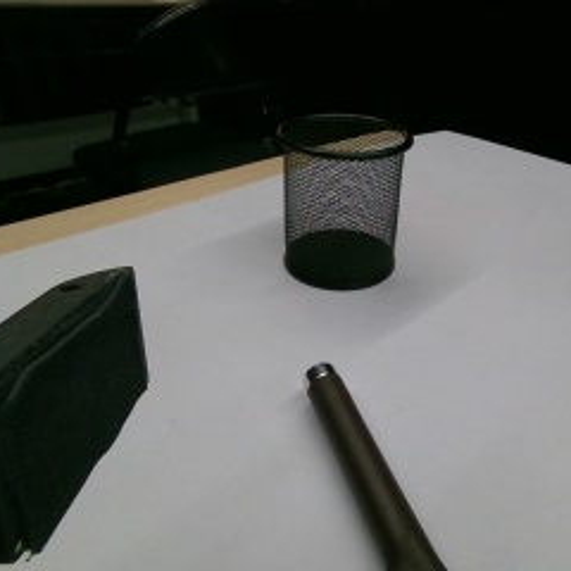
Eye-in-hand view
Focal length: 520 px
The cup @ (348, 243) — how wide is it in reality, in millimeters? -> Approximately 76 mm.
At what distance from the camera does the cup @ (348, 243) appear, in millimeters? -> Approximately 343 mm.
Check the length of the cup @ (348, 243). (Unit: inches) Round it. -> Approximately 5 in.
